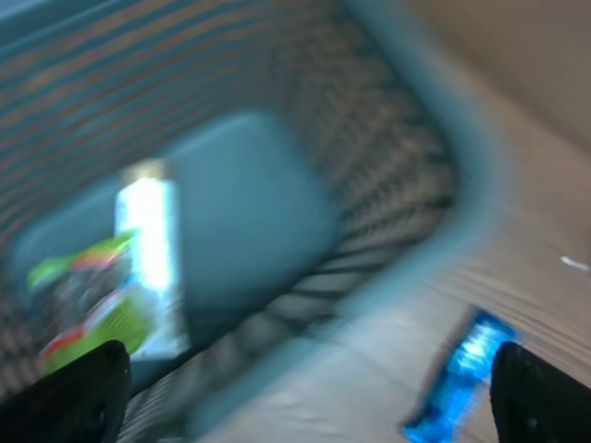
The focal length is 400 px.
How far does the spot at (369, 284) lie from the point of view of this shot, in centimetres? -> 22.6 centimetres, roughly.
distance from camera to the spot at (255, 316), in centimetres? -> Roughly 46.0 centimetres from the viewpoint.
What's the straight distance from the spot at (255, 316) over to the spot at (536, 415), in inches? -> About 16.0 inches, straight-line.
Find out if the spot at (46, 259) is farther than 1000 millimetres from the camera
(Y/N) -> N
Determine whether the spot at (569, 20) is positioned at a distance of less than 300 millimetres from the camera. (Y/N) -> N
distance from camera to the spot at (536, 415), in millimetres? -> Around 70 millimetres.
